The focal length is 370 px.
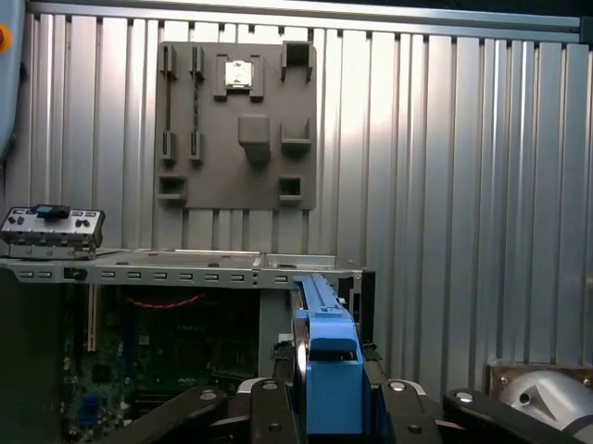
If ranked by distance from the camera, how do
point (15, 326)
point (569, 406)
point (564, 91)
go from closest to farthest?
point (15, 326)
point (569, 406)
point (564, 91)

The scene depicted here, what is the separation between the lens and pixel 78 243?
13.92 inches

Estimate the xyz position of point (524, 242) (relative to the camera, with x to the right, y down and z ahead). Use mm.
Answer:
(321, 23, 511)

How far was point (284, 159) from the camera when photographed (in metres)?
0.485

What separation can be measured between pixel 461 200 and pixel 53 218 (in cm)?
49.0

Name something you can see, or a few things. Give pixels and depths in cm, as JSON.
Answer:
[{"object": "ribbed bench", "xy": [463, 185], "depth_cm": 50.5}, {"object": "disk", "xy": [324, 319], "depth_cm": 14.9}]

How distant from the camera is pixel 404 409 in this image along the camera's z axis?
10.2cm

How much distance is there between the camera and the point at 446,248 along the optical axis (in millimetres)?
504

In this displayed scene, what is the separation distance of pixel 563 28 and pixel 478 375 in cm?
50.1

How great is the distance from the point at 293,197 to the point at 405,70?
0.241m

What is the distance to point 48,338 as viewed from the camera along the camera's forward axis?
42.8 cm

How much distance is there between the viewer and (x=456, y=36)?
503 millimetres

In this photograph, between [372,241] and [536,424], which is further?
[372,241]

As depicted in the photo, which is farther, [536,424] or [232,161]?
[232,161]

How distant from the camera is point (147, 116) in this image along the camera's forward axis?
18.98 inches

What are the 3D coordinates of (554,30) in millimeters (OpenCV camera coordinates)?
(363, -276, 511)

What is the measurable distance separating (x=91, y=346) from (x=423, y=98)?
541 millimetres

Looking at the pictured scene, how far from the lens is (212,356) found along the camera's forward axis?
1.538 ft
